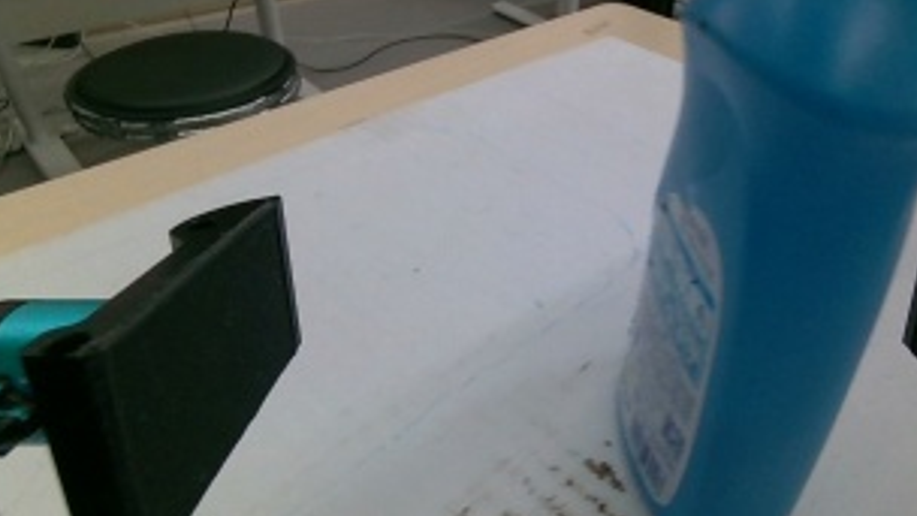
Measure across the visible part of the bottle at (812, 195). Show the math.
True size ≈ 6.0 cm
Edges: (665, 169), (911, 213)
Apparent size = √((911 − 665)² + (213 − 169)²) = 250 px
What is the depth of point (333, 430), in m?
0.234
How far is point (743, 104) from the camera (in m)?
0.134
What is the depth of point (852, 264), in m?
0.139
